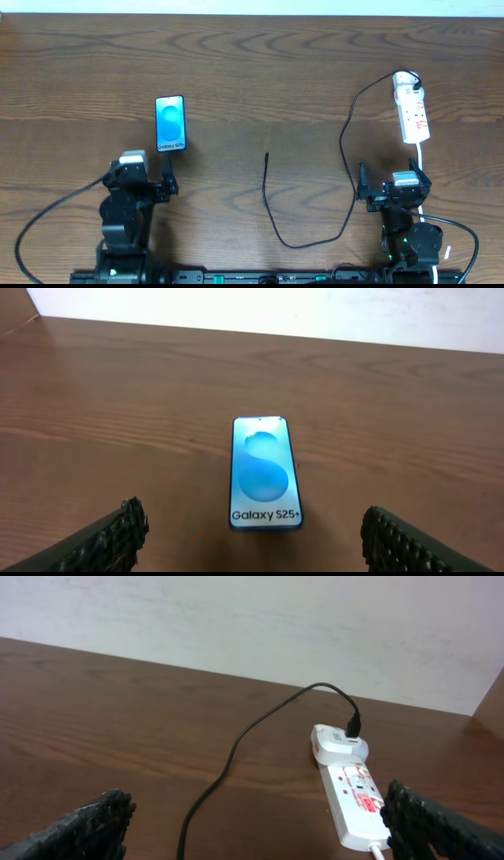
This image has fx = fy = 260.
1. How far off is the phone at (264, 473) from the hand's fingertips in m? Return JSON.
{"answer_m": 0.196}
